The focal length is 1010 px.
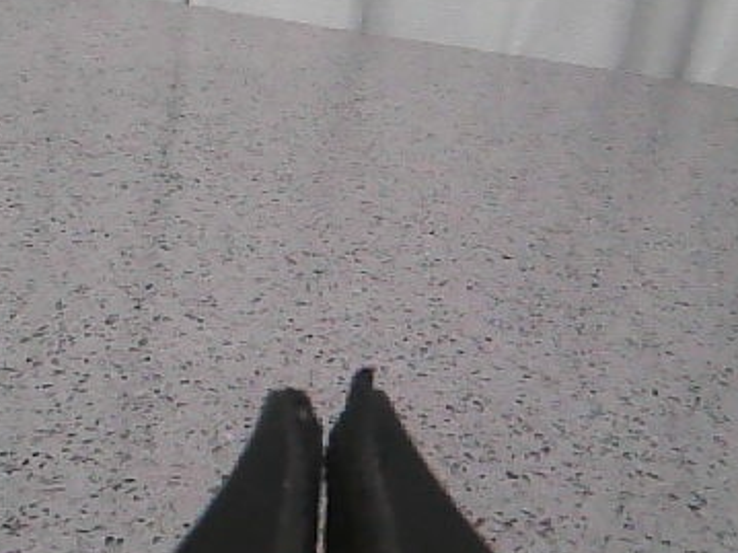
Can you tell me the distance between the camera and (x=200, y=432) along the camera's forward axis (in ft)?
0.827

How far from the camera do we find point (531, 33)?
0.580 metres

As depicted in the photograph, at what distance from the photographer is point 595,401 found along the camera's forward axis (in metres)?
0.293

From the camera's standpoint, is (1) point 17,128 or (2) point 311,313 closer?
(2) point 311,313

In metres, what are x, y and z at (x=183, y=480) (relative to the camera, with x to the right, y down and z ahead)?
(-0.043, 0.046, 0.237)

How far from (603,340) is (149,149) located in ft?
0.616

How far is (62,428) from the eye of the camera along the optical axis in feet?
0.804

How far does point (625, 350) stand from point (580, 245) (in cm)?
7.0

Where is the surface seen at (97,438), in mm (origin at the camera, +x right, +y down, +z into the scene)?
(-65, 38, 244)

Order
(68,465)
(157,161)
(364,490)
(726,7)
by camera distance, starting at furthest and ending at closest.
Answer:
(726,7) → (157,161) → (68,465) → (364,490)

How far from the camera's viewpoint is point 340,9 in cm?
57.3

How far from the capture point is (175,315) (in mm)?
294

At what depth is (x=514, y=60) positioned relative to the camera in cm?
58.2

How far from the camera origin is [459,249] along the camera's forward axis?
0.361 m

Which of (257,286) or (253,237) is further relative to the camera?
(253,237)

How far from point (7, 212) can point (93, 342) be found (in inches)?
3.12

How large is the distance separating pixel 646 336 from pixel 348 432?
246 millimetres

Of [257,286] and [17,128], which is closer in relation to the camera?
[257,286]

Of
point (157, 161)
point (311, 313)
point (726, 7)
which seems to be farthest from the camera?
point (726, 7)

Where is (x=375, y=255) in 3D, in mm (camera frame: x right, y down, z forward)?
(2, -7, 347)

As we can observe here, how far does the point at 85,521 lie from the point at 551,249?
20.8cm

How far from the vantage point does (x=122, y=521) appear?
0.733 feet

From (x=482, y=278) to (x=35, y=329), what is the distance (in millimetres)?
147
